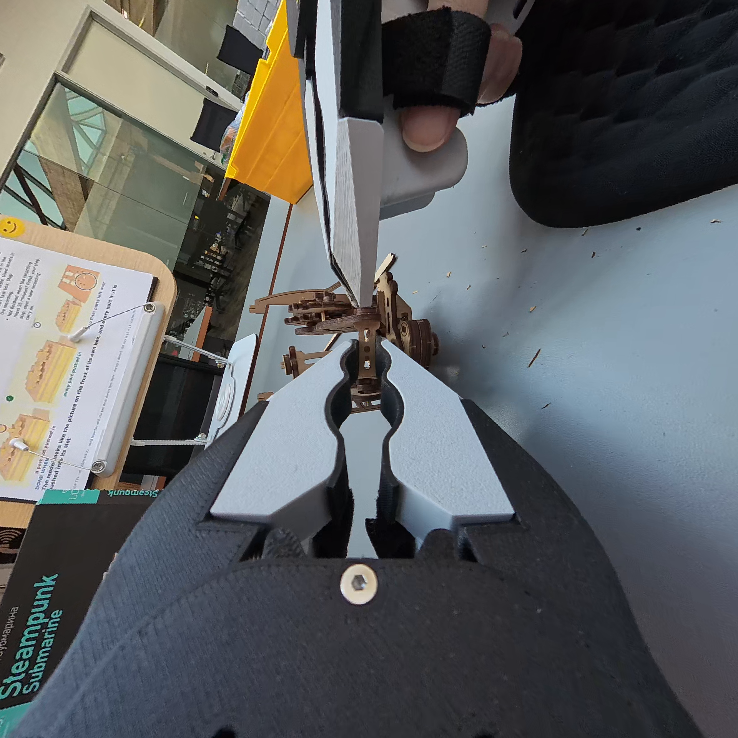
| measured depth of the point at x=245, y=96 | 4145 mm |
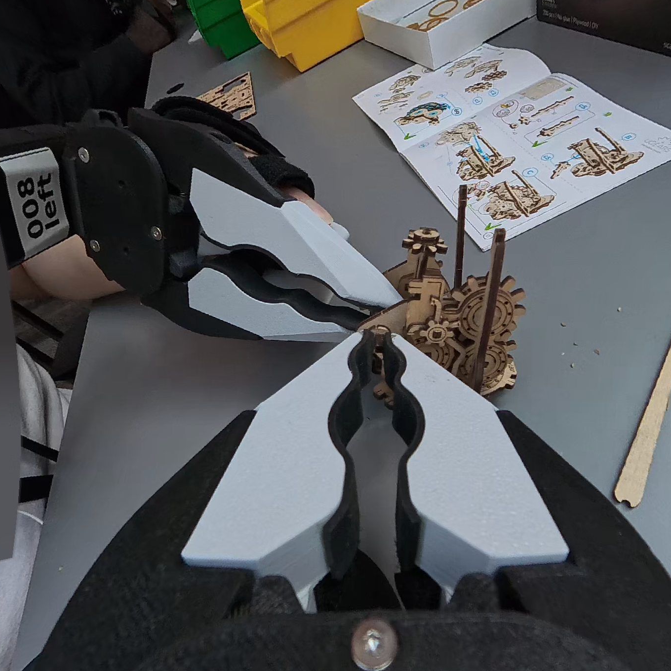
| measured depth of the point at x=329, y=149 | 401 mm |
